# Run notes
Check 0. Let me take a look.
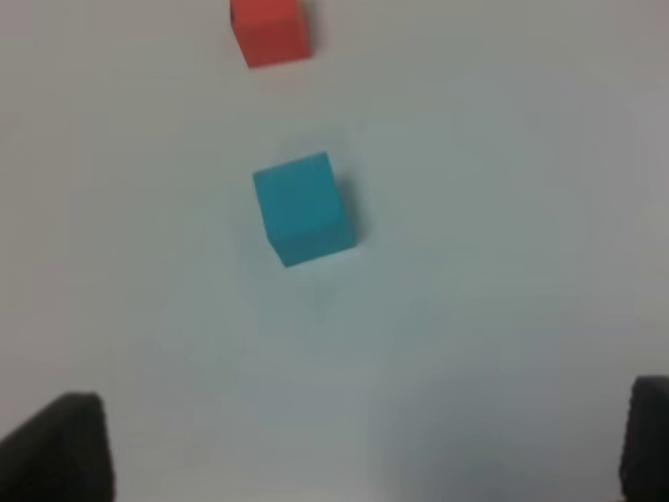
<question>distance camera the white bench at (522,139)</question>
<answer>387 millimetres</answer>
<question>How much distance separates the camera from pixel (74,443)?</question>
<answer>106 millimetres</answer>
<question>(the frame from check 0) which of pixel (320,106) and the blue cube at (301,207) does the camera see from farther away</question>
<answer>pixel (320,106)</answer>
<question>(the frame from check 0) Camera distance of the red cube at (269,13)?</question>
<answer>403 millimetres</answer>
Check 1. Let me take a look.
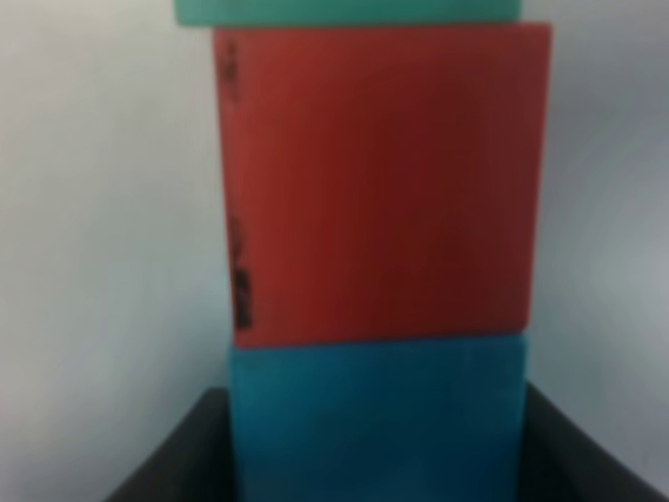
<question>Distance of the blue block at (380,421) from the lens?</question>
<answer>100 millimetres</answer>
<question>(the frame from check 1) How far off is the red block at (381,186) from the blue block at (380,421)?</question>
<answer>33 millimetres</answer>
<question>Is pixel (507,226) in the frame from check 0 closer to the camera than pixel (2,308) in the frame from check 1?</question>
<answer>no</answer>
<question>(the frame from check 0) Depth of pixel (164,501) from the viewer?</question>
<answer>336 millimetres</answer>
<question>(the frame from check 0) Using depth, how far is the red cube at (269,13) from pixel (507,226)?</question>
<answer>177 millimetres</answer>
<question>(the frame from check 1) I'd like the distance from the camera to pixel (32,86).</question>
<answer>112 millimetres</answer>
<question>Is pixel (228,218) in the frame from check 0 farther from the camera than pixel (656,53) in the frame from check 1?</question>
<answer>yes</answer>
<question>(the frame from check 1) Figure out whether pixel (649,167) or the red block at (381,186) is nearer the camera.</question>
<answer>the red block at (381,186)</answer>
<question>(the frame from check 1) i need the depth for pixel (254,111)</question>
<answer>87 millimetres</answer>
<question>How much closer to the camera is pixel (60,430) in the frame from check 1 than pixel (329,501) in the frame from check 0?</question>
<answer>199 millimetres</answer>
